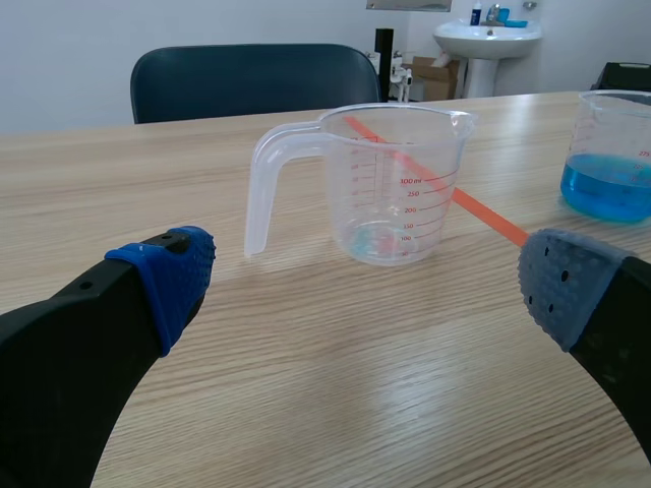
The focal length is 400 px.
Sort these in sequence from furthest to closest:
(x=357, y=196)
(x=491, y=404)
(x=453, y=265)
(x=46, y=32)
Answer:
(x=46, y=32) > (x=453, y=265) > (x=357, y=196) > (x=491, y=404)

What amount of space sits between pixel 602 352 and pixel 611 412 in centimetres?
12.4

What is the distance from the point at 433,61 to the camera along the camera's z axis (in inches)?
86.04

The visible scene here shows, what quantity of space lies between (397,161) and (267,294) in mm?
109

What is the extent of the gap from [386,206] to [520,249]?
0.118 metres

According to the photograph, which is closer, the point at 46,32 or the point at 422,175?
the point at 422,175

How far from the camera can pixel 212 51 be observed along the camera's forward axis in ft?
2.191

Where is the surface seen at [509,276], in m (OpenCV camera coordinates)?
(0.118, 0.016, 0.261)

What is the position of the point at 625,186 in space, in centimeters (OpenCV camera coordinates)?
(22.2, -4.9, 29.7)

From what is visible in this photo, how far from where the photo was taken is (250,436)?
16.6 cm

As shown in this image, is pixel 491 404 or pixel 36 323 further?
pixel 491 404

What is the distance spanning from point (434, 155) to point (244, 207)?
0.179m

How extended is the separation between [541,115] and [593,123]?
358 millimetres

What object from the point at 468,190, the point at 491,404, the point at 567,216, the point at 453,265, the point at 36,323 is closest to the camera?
the point at 36,323

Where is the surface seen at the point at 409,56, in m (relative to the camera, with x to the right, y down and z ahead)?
(0.437, -1.061, 2.161)

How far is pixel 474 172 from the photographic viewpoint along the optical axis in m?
0.412

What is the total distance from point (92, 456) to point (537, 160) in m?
0.484

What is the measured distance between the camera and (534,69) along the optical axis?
84.02 inches

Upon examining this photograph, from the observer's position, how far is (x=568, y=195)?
337 millimetres

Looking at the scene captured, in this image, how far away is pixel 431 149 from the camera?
0.217m

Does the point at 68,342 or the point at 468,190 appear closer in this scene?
the point at 68,342

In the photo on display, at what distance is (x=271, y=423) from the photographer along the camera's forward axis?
171mm

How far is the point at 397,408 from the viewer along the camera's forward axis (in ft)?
0.585
